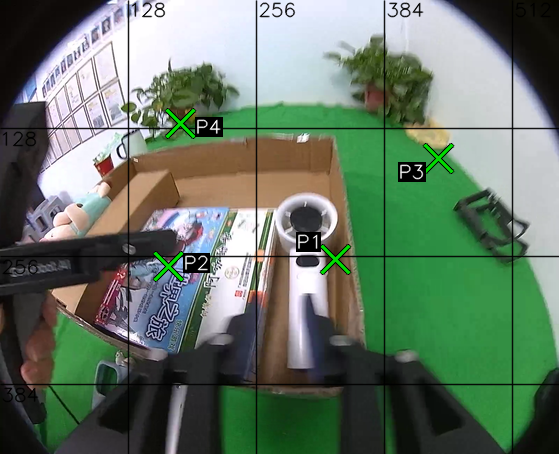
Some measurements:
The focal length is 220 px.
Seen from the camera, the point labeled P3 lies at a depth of 45 centimeters.
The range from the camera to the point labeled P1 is 23 centimeters.
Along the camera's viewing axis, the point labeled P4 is 78 centimeters out.
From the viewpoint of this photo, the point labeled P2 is 20 centimeters away.
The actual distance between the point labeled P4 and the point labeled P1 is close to 93 centimeters.
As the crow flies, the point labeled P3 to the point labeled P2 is 67 centimeters.
